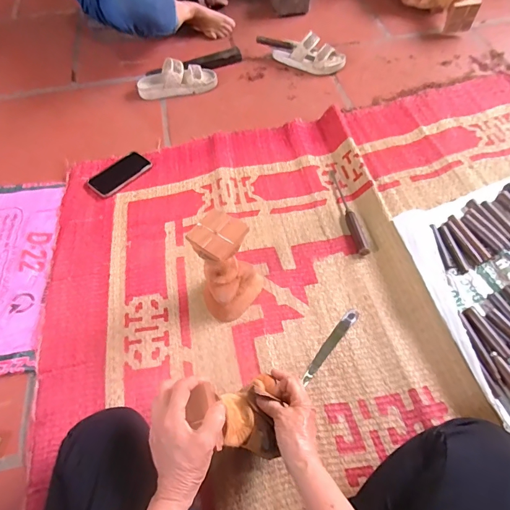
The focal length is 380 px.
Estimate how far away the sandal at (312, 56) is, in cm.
113.1
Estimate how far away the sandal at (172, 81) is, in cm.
109.7
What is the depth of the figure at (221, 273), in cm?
68.0
